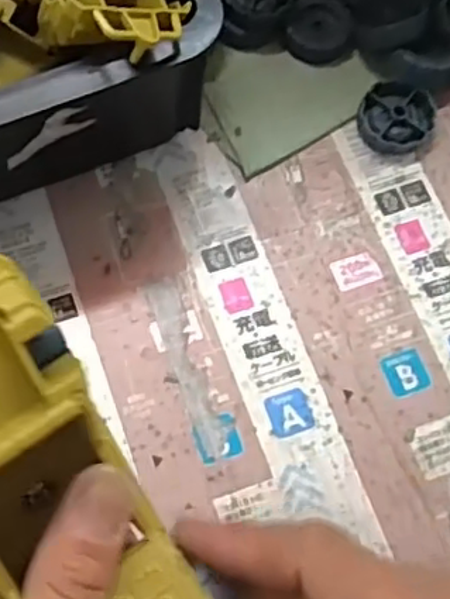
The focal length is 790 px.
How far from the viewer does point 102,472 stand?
0.740 feet

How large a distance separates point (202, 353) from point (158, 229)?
6.9 cm

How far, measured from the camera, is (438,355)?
0.391 m

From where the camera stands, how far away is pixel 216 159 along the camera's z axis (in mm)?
415

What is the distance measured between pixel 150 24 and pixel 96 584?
0.667 feet

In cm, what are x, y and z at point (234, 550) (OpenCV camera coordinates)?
(0.3, 8.0, 25.5)

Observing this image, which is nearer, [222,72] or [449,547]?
[449,547]

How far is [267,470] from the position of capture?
1.204 ft

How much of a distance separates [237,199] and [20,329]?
8.90 inches

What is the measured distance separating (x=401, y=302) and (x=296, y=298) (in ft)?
0.169

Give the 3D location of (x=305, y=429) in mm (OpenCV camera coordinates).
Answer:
(37, 61, 374)

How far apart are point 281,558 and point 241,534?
0.017m

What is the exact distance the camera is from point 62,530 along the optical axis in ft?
0.716

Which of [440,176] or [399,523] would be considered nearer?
[399,523]

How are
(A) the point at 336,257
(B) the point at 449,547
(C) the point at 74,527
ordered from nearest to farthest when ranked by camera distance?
(C) the point at 74,527, (B) the point at 449,547, (A) the point at 336,257

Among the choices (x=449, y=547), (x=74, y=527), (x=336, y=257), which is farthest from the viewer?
(x=336, y=257)

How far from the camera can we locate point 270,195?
1.353 ft

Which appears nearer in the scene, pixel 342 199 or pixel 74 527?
pixel 74 527

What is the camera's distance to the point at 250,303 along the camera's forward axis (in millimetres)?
393

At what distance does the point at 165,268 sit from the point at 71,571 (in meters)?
0.203

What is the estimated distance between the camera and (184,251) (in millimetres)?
398

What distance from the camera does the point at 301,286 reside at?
39.7 centimetres

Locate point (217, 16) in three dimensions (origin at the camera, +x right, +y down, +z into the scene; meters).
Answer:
(-0.003, -0.116, 0.320)
